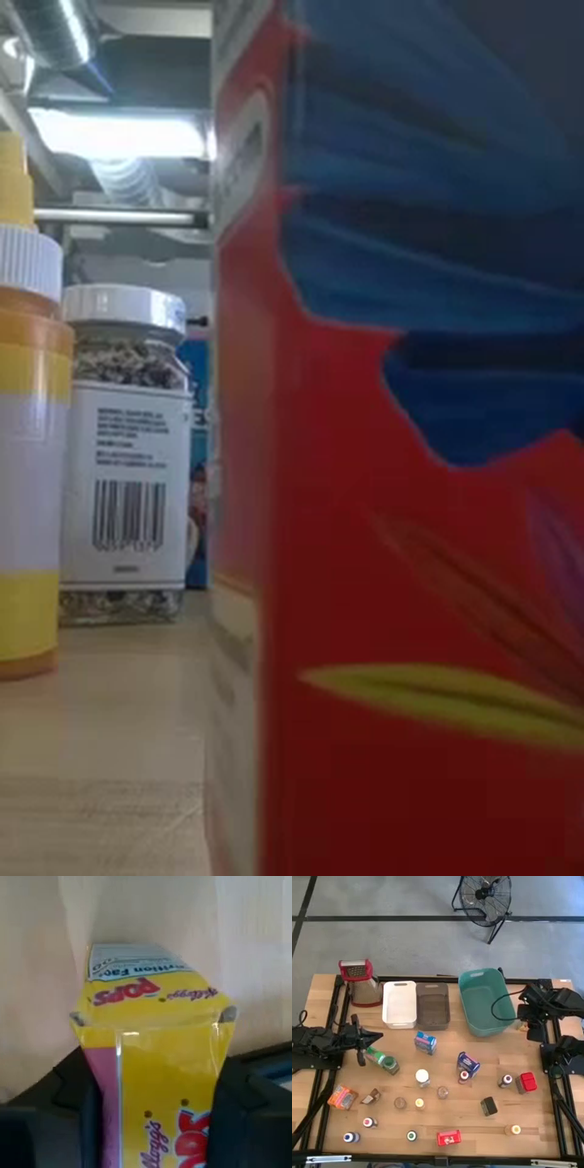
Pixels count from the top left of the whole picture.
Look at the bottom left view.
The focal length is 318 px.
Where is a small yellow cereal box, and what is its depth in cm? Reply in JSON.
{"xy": [147, 1028], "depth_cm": 6.9}
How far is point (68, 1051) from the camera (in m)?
0.21
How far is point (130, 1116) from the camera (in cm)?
7.3
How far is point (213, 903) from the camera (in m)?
0.20
